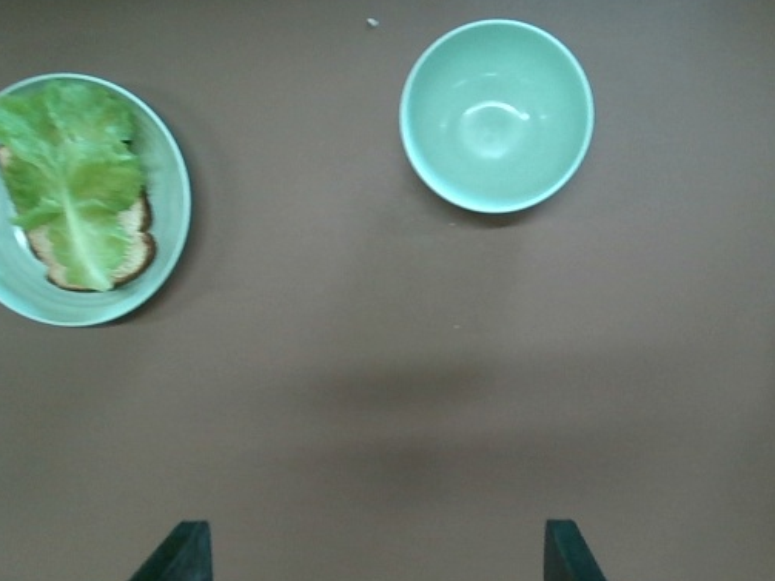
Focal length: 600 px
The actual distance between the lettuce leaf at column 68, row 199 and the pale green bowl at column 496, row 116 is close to 33.5 centimetres.
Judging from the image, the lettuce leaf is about 16.8 centimetres long.
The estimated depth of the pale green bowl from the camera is 45.5 centimetres.
